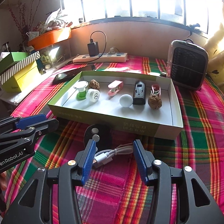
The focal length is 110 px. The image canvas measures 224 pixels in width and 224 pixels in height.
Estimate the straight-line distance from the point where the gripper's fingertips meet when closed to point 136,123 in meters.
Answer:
0.04

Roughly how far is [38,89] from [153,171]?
0.42m

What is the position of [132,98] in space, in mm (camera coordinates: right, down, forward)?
(41, -26, 203)

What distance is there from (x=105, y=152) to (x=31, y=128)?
0.10 meters

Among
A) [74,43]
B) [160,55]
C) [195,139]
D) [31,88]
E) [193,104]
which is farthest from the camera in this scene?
[74,43]

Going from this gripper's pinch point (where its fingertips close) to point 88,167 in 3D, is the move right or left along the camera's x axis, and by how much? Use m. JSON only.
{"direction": "left", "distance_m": 0.023}

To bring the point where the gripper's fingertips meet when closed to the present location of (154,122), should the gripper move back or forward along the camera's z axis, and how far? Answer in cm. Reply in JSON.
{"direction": "forward", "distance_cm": 5.0}

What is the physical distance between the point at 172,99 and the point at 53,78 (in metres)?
0.41

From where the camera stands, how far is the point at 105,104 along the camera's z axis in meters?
0.22

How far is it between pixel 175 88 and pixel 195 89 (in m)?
0.07

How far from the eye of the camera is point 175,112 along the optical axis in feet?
0.55

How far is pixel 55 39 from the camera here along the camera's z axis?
15.48 inches

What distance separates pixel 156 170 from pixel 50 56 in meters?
0.64

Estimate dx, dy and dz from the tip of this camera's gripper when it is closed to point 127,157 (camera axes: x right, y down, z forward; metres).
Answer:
(0.019, 0.023, 0.012)

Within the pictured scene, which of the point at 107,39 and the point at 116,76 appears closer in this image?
the point at 116,76

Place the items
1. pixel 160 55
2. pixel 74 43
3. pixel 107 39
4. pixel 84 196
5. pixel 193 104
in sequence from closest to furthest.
pixel 84 196 < pixel 193 104 < pixel 160 55 < pixel 107 39 < pixel 74 43

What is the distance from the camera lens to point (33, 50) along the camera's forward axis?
1.363ft

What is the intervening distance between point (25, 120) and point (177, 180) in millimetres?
203

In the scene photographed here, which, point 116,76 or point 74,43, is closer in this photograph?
point 116,76

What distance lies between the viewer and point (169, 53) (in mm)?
225

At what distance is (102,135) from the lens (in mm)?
149

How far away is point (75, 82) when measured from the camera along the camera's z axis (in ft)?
0.86

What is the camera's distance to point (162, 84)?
23.3 cm

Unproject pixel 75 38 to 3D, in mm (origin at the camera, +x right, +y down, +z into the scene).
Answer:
(-232, -467, 521)

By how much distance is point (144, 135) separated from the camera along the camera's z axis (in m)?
0.16

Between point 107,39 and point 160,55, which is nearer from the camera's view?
point 160,55

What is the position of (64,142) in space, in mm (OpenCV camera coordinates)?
(-82, 51, 164)
